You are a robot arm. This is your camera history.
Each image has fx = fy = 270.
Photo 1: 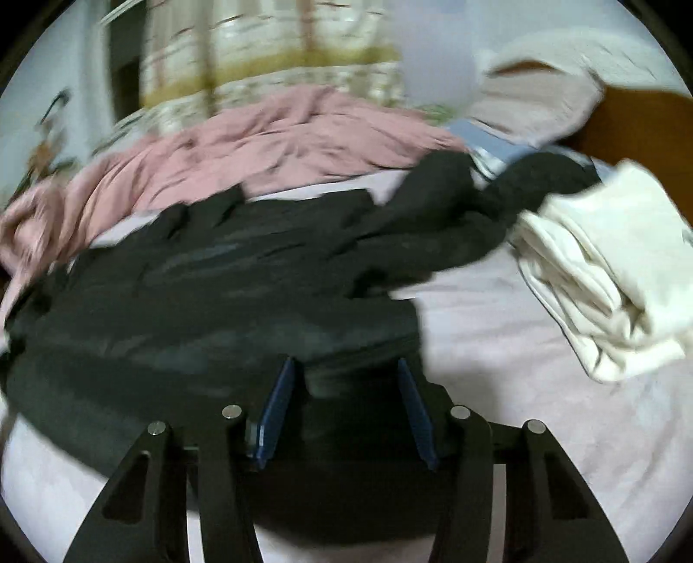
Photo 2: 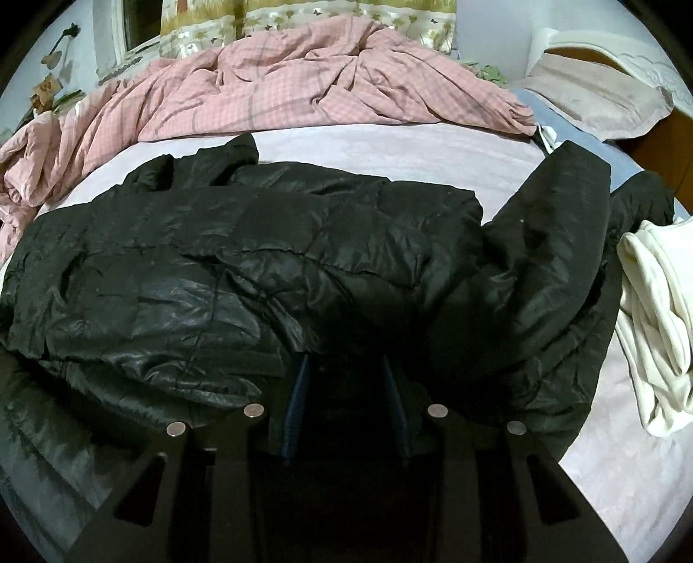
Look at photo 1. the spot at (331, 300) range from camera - 18 cm
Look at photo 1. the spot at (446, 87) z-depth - 92 cm
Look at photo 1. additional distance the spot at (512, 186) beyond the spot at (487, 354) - 8 cm
